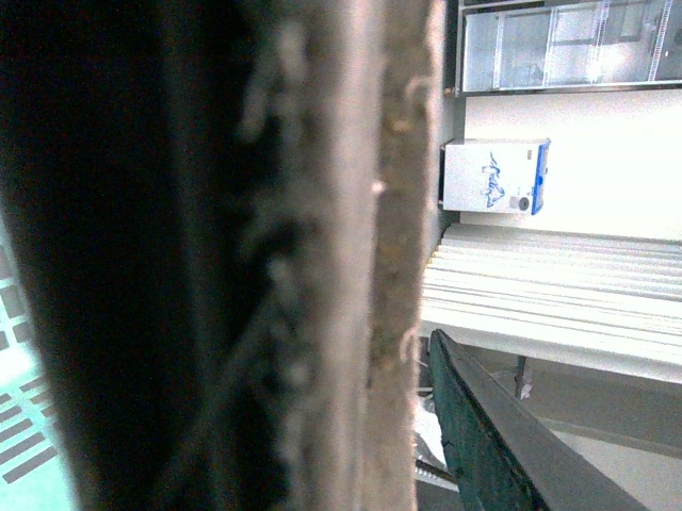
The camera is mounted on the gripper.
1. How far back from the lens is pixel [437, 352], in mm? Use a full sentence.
From the lens, pixel [437, 352] is about 96 mm away.
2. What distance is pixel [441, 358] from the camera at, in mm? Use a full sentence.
The z-distance from the camera to pixel [441, 358] is 91 mm.
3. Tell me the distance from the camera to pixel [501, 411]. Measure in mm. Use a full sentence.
From the look of it, pixel [501, 411] is 72 mm from the camera.
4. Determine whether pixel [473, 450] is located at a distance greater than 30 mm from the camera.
Yes.
